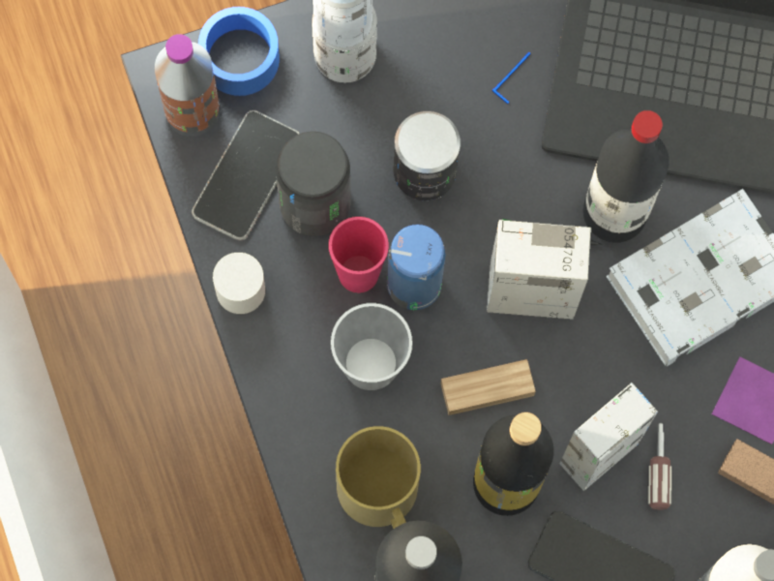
Tell me the distance between the camera and the bottle near x=187, y=86. Answer in metres. Tell me briefly. Answer: It's about 2.46 m away.
I want to know how far the book near x=699, y=278 is from the camera. Answer in metres. Tell me briefly. Answer: Close to 2.53 m.
Is the box near x=538, y=269 more distant from the camera than 1 m? True or false? Answer: true
how far apart the box near x=538, y=269 and the book near x=699, y=278
Answer in metres. Tell me briefly. Answer: About 0.24 m, straight-line.
The spot at pixel x=642, y=234 — depth (metres)? Tell me briefly. Answer: Its depth is about 2.58 m.
Which of the spot at pixel x=231, y=469 and the spot at pixel x=762, y=113 is at the greater distance from the camera? Tell me briefly. Answer: The spot at pixel x=231, y=469 lies farther out.
